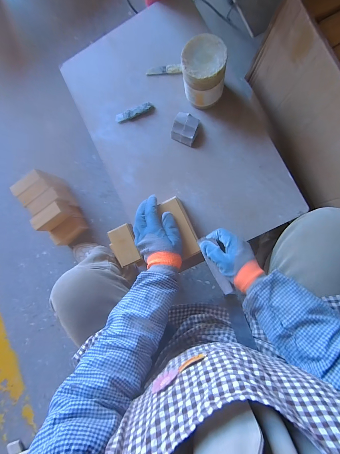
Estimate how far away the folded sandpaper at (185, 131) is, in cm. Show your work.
Endpoints: (190, 113), (180, 143)
Actual span ≈ 6.9 cm
Span in the image = sqrt((190 - 180)^2 + (143 - 113)^2) = 32 px
Focal length ≈ 230 px
Depth = focal length * actual span / span in the image = 230 * 6.9 / 32 = 49.6 cm
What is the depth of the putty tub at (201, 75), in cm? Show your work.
Endpoints: (204, 33), (204, 108)
Actual span ≈ 15.3 cm
Span in the image = 108 - 33 = 75 px
Depth = focal length * actual span / span in the image = 230 * 15.3 / 75 = 46.9 cm
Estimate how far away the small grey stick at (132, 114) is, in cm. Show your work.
Endpoints: (116, 121), (153, 105)
Actual span ≈ 9.5 cm
Span in the image = sqrt((153 - 116)^2 + (121 - 105)^2) = 40 px
Depth = focal length * actual span / span in the image = 230 * 9.5 / 40 = 54.6 cm
